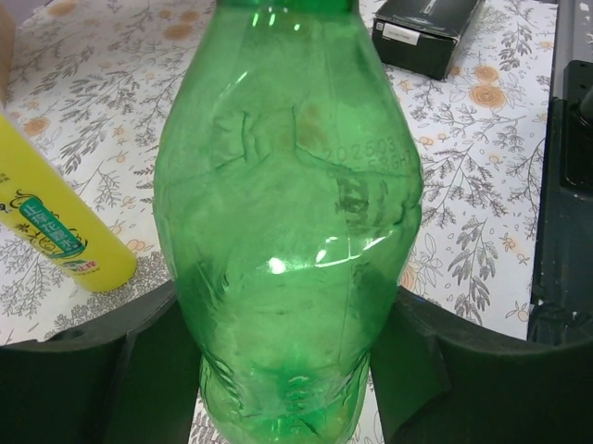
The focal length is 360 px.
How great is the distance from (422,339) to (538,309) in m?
0.266

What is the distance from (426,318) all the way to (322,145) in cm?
5.1

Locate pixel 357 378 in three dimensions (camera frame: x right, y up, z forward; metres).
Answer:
(0.019, -0.043, 0.102)

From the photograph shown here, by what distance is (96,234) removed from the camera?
255 mm

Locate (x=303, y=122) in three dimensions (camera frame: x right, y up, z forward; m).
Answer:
(0.003, 0.018, 0.065)

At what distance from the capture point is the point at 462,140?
1.227 feet

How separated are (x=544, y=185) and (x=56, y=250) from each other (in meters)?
0.417

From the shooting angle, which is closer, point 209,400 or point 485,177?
point 209,400

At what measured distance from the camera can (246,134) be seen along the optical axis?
2.51 inches

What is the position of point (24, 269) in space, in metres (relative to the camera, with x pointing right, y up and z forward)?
(-0.230, -0.039, 0.312)

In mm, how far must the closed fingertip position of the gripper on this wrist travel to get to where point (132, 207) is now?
245

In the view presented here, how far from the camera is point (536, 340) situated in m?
0.269

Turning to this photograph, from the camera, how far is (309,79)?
6.4cm

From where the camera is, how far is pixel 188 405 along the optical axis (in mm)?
113

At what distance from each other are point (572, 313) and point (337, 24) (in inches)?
12.55

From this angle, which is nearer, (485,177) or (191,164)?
(191,164)

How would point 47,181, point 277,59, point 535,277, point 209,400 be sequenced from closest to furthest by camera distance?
point 277,59 → point 209,400 → point 47,181 → point 535,277

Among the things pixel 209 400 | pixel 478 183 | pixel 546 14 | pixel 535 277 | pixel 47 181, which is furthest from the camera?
pixel 546 14

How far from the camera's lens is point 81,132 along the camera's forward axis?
1.308 feet

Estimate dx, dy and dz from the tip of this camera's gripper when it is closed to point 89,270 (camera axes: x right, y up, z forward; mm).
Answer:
(-147, -16, 118)

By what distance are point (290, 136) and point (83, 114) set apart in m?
0.437

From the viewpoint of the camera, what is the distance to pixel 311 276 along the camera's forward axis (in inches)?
2.70

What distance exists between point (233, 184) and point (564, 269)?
1.105 ft

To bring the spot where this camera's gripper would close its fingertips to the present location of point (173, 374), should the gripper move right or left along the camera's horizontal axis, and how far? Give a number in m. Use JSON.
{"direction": "left", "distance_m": 0.030}

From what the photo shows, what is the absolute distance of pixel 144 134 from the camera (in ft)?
1.290

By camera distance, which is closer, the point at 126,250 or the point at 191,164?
the point at 191,164

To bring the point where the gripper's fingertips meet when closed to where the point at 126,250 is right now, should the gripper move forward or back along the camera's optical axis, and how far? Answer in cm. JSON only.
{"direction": "forward", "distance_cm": 14.9}
